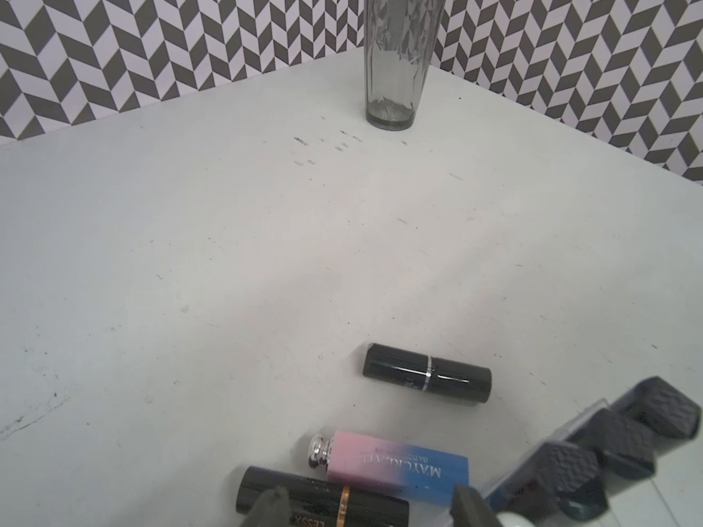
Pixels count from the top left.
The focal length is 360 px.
How far is point (168,31) from where the picture was taken?
A. 0.430 m B. 2.080 m C. 0.946 m D. 4.573 m
A.

From the camera, how far is point (137,286)?
A. 0.256 m B. 0.149 m
A.

How far would I have to move to get from point (444,319) to point (323,116) in a straight line?
A. 0.299 m B. 0.182 m
A.

Estimate the distance between the camera and point (323,116).
A. 0.145 m B. 0.256 m C. 0.452 m D. 0.800 m
C.

Given 0.15 m, is point (568,373) nearer the camera than that?
A. No B. Yes
A.

Estimate the distance between the camera and point (364,341).
A. 1.868 m B. 0.240 m C. 0.475 m D. 0.942 m
B.

For my depth test, please say which of point (186,377) and point (444,319) is the farther object.
A. point (186,377) B. point (444,319)
B.

Can you measure point (568,373) to point (364,341)?
A. 0.069 m B. 0.138 m
B.

